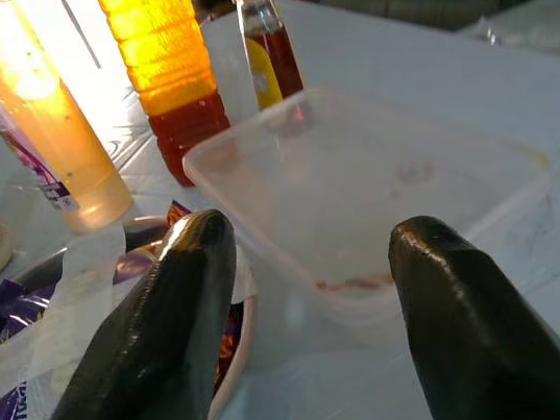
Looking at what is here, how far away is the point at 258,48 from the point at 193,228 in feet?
0.877

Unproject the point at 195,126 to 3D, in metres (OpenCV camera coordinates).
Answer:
(-0.059, -0.059, 0.295)

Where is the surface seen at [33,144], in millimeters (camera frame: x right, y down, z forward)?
(-157, -42, 266)

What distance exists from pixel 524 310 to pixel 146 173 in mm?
339

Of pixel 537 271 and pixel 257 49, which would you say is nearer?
pixel 537 271

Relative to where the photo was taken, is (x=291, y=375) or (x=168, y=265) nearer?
(x=168, y=265)

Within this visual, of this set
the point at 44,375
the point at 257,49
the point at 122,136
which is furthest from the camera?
the point at 122,136

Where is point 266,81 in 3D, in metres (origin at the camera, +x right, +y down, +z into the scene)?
(-0.011, -0.102, 0.334)

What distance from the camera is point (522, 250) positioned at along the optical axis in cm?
20.0

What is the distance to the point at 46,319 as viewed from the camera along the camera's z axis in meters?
0.182

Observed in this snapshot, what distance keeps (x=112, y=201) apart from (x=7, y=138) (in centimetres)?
7.7

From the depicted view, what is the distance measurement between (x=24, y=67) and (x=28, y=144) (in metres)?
0.047

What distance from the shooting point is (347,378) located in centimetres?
16.9

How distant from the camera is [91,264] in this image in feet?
0.697

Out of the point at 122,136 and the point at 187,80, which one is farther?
the point at 122,136

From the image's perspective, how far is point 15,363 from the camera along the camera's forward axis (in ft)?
0.551

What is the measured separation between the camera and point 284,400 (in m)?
0.173

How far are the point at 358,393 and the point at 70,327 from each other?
0.392 feet

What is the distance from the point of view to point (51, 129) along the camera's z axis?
0.267 metres

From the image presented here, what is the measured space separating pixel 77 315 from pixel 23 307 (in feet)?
0.141

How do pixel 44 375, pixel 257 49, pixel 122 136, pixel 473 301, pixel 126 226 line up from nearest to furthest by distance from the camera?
pixel 473 301, pixel 44 375, pixel 126 226, pixel 257 49, pixel 122 136

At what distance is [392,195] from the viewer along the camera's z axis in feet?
0.790

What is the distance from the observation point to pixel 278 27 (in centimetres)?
31.1
